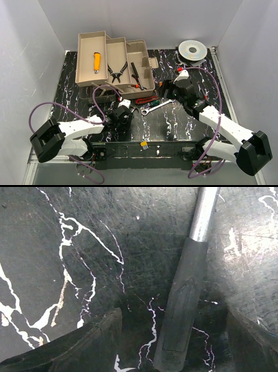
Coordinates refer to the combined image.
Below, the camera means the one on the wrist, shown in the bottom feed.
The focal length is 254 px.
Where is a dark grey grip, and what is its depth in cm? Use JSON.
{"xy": [182, 306], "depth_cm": 13.7}
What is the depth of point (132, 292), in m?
0.15
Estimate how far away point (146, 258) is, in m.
0.14
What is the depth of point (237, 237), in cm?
14.1
